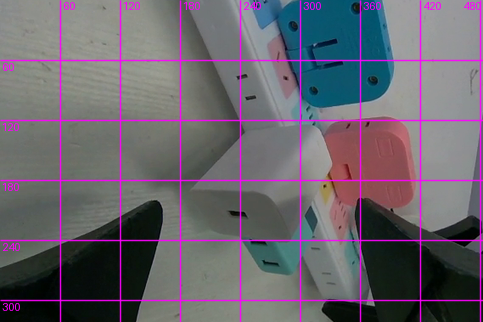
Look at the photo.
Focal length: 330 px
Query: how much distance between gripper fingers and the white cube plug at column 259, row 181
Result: 10mm
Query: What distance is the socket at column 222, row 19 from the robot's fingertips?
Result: 96mm
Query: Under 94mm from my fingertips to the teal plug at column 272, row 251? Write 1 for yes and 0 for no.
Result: 1
